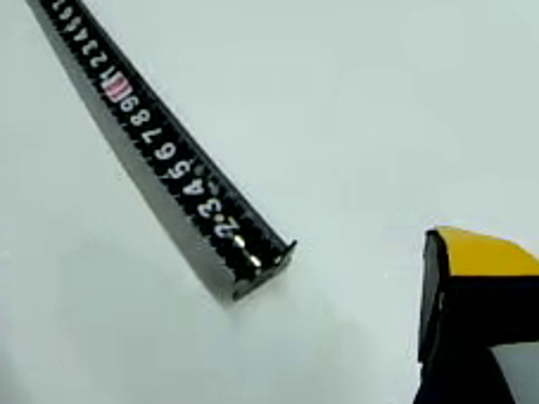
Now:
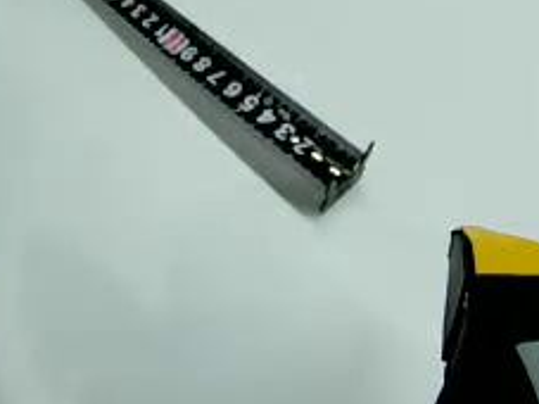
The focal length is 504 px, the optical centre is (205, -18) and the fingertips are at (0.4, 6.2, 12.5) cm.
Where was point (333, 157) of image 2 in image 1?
[255, 245]
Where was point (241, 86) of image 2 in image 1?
[174, 149]
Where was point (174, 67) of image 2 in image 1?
[111, 117]
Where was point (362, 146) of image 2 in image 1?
[286, 239]
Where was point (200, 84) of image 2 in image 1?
[133, 140]
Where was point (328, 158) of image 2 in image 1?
[251, 245]
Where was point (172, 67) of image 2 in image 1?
[109, 117]
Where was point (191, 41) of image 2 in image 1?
[133, 90]
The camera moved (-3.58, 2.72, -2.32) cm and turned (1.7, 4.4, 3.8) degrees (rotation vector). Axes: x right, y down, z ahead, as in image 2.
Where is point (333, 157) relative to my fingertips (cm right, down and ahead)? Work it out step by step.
Match in image 1: (255, 245)
Lens distortion: too large to triangulate
Depth ≈ 17.3 cm
Right of the camera ≈ 4.7 cm
Down from the camera ≈ 6.5 cm
From the fingertips = (right, down, depth) - fingertips = (4.7, 6.5, 17.3) - (0.4, 6.2, 12.5) = (4.3, 0.3, 4.8) cm
Would closing now pinch that exact spot? no
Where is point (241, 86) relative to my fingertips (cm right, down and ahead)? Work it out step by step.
Match in image 1: (174, 149)
Lens distortion: small
Without the rotation = (174, 149) rotated by (-1.7, -4.4, -3.8) degrees = (146, 170)
Disparity in x = 146 - 241 = -95 px
Pixels from centre = 146 - 205 = -59 px
Depth = (focal length · move right - pixels from centre · move ahead) / disparity = (504 · (-3.58) - (-59) · (-2.32)) / (-95) = (-1804.32 - 136.88) / (-95) = -1941.2 / (-95) = 20.4 cm
Right of the camera = (x - centre x) · depth / focal length = (241 - 205) · 20.4 / 504 = 1.5 cm
Down from the camera = (y - centre y) · depth / focal length = (86 - (-18)) · 20.4 / 504 = 4.2 cm
From the fingertips = (right, down, depth) - fingertips = (1.5, 4.2, 20.4) - (0.4, 6.2, 12.5) = (1.1, -2.0, 7.9) cm
Would closing now pinch that exact spot? no
